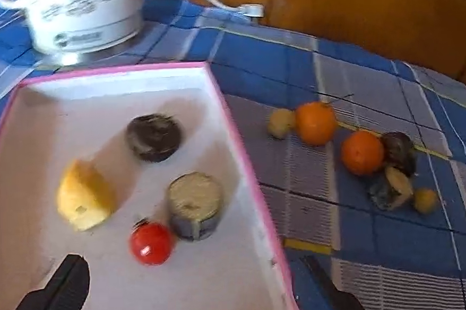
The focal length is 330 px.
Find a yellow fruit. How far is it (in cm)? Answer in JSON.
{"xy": [86, 196], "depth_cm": 20.0}
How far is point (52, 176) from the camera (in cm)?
24.0
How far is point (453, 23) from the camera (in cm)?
37.8
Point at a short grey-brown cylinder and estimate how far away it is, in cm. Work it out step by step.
Position in the image: (195, 205)
Edge pixels: (192, 172), (197, 240)
Size in pixels = sqrt((197 - 192)**2 + (240 - 172)**2) = 68 px
Real size ~ 4.3 cm
Distance = focal length * real size / size in pixels = 330 * 4.3 / 68 = 20.9 cm
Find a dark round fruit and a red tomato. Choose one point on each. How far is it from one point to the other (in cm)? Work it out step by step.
Dark round fruit: at (154, 138), depth ~ 24.3 cm
Red tomato: at (151, 242), depth ~ 18.4 cm
Gap across the image ~ 6.6 cm
Depth gap = 24.3 - 18.4 = 5.9 cm
Distance = sqrt(gap across the image**2 + depth gap**2) = sqrt(6.6**2 + 5.9**2) = 8.9 cm
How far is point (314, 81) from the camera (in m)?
0.36
